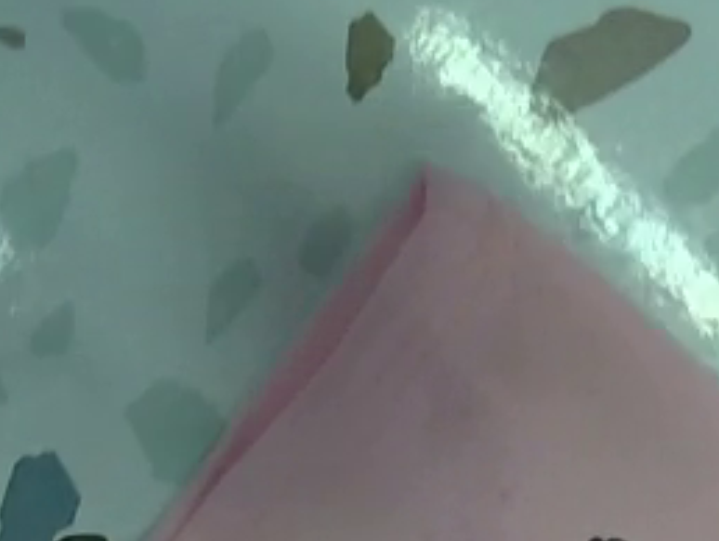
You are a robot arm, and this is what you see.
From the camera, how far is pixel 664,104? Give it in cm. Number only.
17.1
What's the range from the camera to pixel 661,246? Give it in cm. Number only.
17.6
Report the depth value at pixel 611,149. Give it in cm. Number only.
17.2
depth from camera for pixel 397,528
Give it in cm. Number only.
18.5
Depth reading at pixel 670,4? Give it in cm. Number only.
16.8
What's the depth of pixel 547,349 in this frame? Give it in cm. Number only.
17.9
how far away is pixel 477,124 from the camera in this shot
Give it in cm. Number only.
17.0
